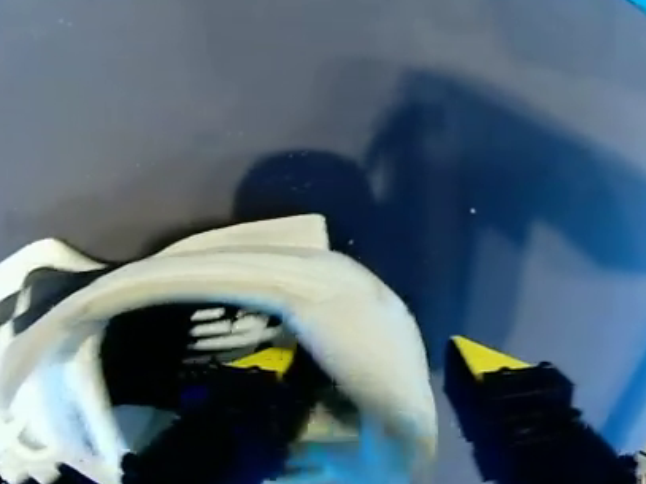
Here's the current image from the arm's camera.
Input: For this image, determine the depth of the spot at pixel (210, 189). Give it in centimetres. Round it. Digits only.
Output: 16
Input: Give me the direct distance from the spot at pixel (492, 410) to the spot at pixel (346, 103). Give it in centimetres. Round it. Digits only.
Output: 15
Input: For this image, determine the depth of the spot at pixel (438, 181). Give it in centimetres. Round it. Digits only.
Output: 17
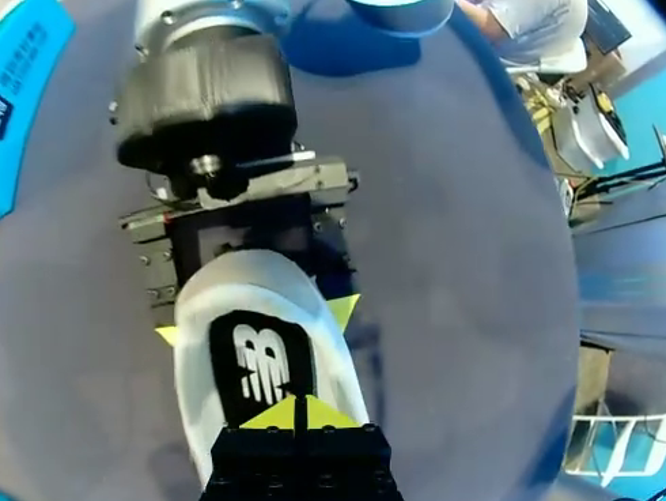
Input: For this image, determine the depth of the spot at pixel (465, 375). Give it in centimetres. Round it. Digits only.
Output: 21
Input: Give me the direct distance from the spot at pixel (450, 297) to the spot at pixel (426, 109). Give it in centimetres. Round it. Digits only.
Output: 18
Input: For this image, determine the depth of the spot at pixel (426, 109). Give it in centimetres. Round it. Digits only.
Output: 25
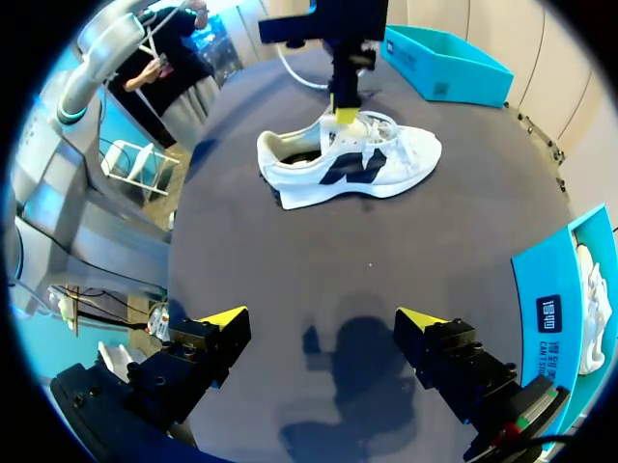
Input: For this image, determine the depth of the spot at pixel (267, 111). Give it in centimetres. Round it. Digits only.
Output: 45
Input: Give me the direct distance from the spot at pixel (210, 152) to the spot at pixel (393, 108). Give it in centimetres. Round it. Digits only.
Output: 46
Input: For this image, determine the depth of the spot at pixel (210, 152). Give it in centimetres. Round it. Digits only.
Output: 44
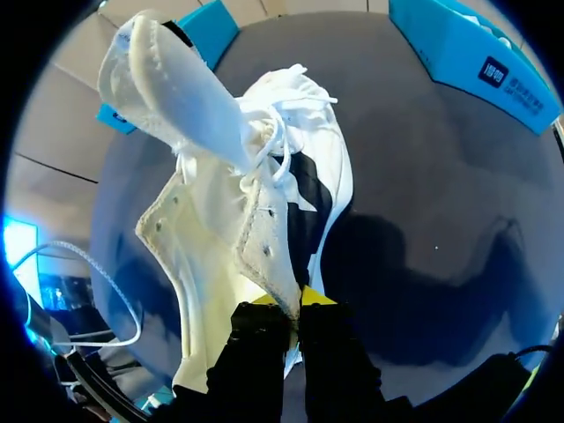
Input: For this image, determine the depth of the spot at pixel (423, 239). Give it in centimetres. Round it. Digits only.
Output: 15
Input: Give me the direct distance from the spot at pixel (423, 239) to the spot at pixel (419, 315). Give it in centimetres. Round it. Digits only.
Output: 8
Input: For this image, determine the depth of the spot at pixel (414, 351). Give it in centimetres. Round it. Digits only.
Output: 13
